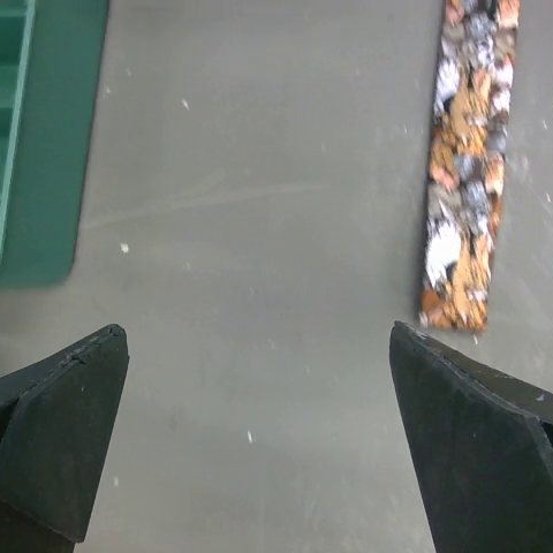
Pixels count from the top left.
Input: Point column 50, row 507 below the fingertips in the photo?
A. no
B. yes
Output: B
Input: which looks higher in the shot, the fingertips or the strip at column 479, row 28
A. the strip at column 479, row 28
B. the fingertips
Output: A
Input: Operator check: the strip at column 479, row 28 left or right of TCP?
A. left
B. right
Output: B
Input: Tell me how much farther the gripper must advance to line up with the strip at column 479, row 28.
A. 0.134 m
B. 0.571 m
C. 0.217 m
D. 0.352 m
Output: C
